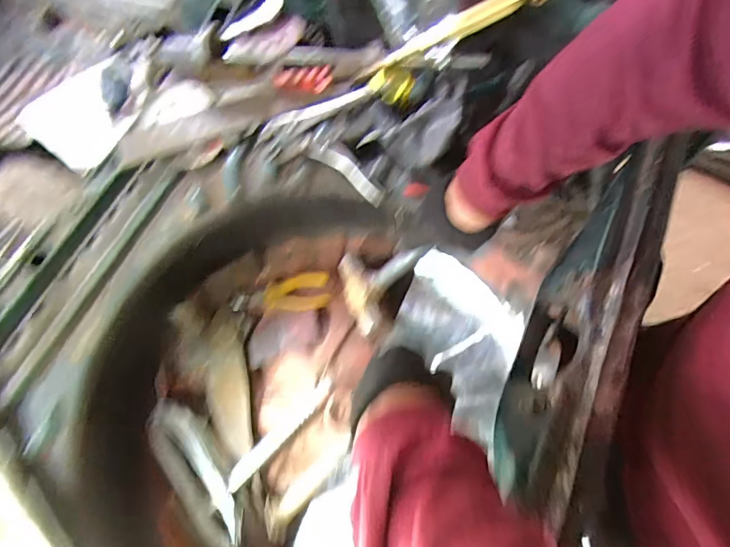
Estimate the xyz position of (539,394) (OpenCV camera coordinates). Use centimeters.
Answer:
(12.7, 8.7, 33.8)

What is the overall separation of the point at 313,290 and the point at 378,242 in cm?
13.5

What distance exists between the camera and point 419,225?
0.535 metres

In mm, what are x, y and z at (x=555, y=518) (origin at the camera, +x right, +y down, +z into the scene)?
(118, 151, 288)

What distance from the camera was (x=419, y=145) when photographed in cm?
65.6

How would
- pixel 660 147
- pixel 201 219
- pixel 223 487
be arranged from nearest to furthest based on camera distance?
pixel 660 147, pixel 223 487, pixel 201 219

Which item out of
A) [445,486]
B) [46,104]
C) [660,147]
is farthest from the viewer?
[46,104]

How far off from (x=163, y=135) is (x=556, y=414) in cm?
67.5

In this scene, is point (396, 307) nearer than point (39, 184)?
Yes

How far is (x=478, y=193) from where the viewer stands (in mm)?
449

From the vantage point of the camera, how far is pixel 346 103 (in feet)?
2.267

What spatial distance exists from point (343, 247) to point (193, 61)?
0.411 m

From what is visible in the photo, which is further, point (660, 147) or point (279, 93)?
point (279, 93)

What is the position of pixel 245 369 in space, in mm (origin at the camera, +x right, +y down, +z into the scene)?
(-186, 148, 715)

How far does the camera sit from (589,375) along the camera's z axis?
1.082 feet

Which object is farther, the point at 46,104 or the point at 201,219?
the point at 46,104

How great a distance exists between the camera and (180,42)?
771 mm

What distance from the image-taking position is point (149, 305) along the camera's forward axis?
692 mm

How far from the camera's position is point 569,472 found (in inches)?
11.86

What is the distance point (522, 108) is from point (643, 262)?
16.8 cm

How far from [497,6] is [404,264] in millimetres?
370

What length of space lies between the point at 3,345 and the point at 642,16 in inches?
33.24

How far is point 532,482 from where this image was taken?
30.5 centimetres
